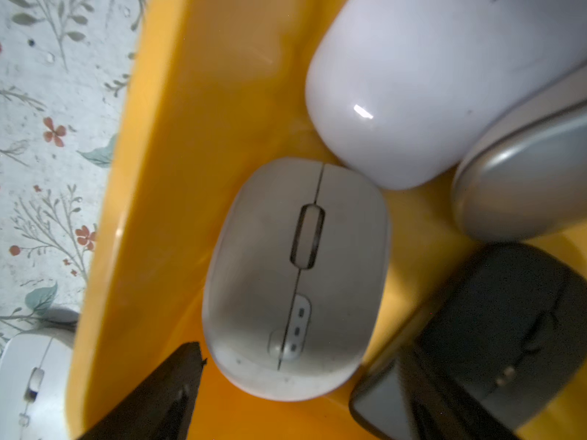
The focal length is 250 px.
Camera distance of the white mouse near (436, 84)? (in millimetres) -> ~65 millimetres
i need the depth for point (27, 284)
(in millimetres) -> ~165 millimetres
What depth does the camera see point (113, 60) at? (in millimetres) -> ~112 millimetres
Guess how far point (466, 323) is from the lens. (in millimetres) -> ~92 millimetres
